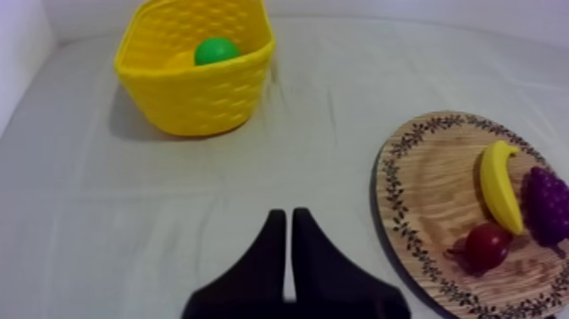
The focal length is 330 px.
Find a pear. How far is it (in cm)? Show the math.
Location: (217, 52)
Endpoints: (194, 55), (234, 45)
Size in the image = sqrt((234 - 194)**2 + (55 - 45)**2) = 41 px
Real size ~ 5.9 cm
Distance from the camera = focal length * real size / size in the image = 330 * 5.9 / 41 = 47.5 cm
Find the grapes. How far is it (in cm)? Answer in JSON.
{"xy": [546, 204], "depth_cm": 31.9}
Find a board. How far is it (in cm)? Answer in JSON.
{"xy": [422, 195], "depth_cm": 36.7}
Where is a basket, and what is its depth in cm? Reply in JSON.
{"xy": [196, 97], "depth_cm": 35.4}
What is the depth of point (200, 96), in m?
0.355
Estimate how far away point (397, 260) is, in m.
0.318
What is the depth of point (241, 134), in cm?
43.4
